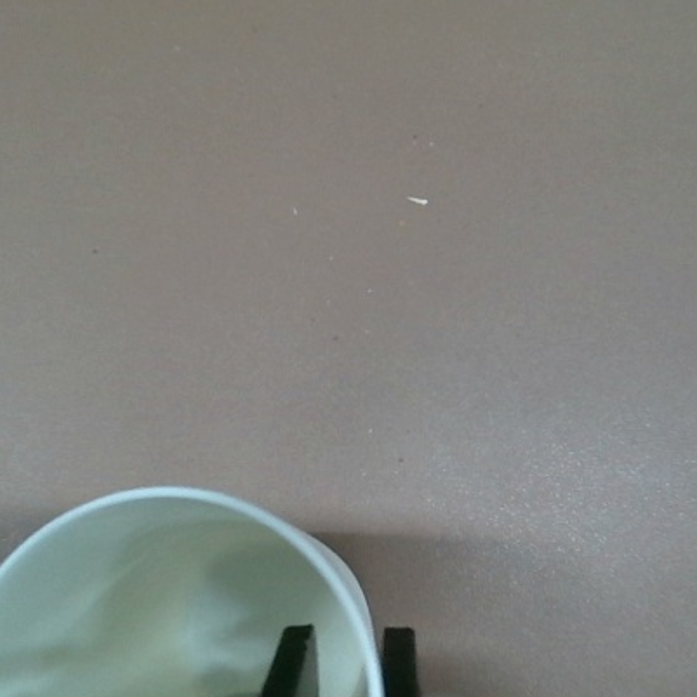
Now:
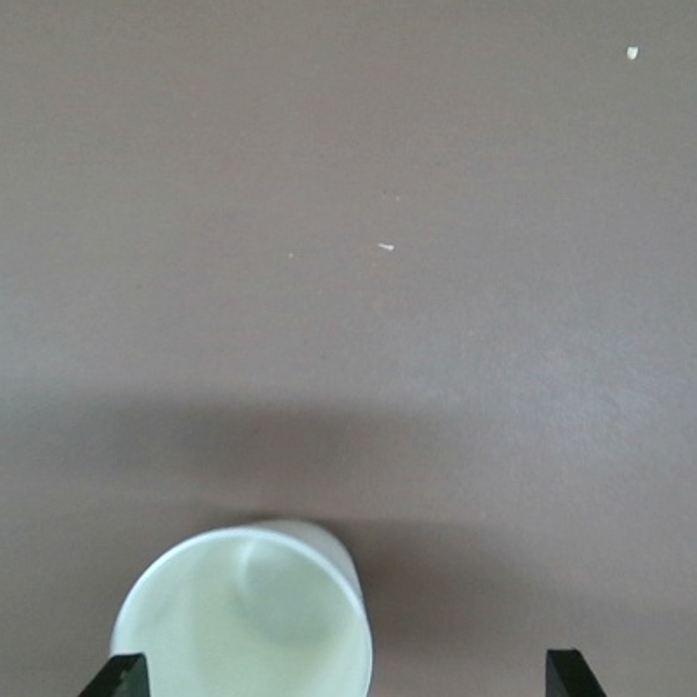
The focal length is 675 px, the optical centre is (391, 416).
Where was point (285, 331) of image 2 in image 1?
[285, 305]
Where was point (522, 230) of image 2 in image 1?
[590, 179]
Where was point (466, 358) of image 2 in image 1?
[526, 338]
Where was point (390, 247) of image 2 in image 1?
[422, 202]
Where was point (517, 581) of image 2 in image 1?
[611, 646]
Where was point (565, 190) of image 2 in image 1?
[641, 133]
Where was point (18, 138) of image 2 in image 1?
out of view
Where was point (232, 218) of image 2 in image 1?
[218, 166]
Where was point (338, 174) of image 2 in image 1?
[354, 115]
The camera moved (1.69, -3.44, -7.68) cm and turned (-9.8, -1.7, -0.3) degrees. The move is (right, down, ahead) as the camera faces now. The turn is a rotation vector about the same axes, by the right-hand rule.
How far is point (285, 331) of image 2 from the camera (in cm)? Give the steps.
Match in image 1: (285, 305)
Lens distortion: small
With the camera's turn undone = (285, 305) rotated by (9.8, 1.7, 0.3) degrees = (302, 182)
Shift in y = 182 − 331 = -149 px
Pixels from centre = 182 − 416 = -234 px
Depth = (focal length × move down − pixels from centre × move ahead) / shift = (675 × (-3.44) − (-234) × (-7.68)) / (-149) = (-2322 − 1797.12) / (-149) = -4119.12 / (-149) = 27.6 cm
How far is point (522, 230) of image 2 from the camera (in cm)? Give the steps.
Match in image 1: (590, 179)
Lens distortion: small
With the camera's turn undone = (590, 179) rotated by (9.8, 1.7, 0.3) degrees = (631, 38)
Shift in y = 38 − 230 = -192 px
Pixels from centre = 38 − 416 = -378 px
Depth = (focal length × move down − pixels from centre × move ahead) / shift = (675 × (-3.44) − (-378) × (-7.68)) / (-192) = (-2322 − 2903.04) / (-192) = -5225.04 / (-192) = 27.2 cm
